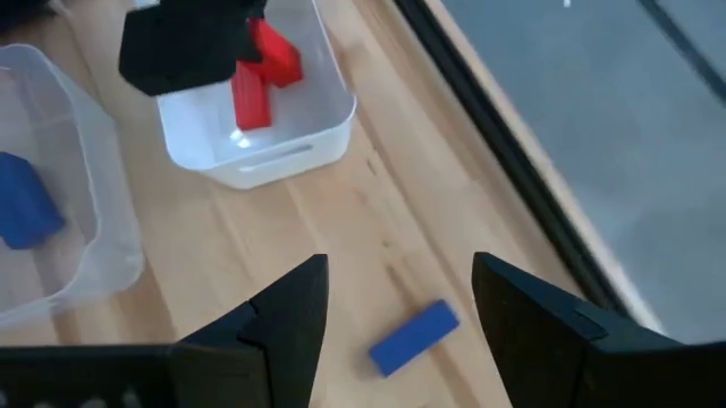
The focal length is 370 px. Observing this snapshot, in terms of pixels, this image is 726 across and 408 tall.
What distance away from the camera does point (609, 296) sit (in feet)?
1.030

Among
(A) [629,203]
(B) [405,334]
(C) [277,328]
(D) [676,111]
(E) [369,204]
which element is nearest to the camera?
(C) [277,328]

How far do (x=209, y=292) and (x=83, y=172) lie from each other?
16.5cm

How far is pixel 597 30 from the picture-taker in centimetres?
141.3

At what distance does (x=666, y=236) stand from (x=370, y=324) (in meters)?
1.355

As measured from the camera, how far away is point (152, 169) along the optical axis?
0.338m

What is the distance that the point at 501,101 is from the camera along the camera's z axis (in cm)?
35.9

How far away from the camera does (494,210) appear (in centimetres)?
33.7

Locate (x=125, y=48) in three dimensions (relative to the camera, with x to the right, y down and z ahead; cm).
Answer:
(-13.8, -8.9, 20.6)

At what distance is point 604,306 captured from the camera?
31.3cm

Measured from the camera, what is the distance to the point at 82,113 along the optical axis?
0.977ft

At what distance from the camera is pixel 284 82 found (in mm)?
352

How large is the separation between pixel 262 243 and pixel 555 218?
260mm

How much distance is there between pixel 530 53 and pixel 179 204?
1.420 meters

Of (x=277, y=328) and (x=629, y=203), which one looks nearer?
(x=277, y=328)

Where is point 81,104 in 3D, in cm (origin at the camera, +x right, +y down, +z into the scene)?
(-23.9, -8.3, 30.1)

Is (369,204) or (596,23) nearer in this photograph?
(369,204)

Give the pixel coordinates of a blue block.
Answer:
(414, 338)
